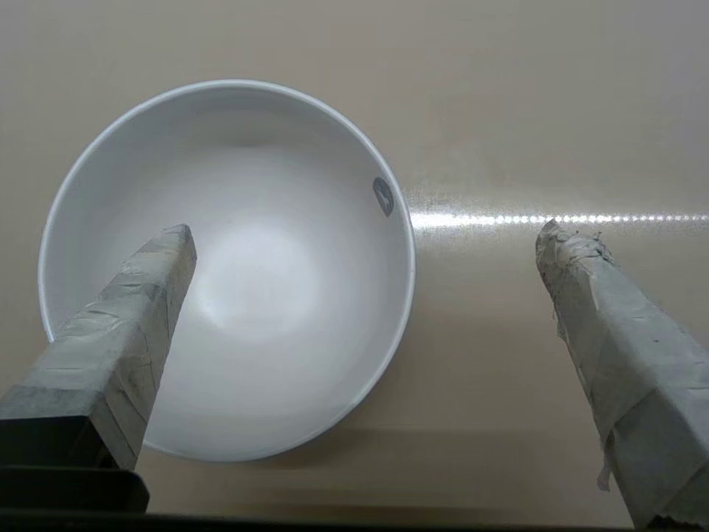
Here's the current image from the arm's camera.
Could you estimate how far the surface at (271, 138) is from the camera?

0.168 meters

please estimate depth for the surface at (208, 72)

0.215 meters

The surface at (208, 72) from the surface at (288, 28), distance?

0.042 meters

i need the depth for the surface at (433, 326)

0.199 meters

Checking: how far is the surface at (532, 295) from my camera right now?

0.200 meters

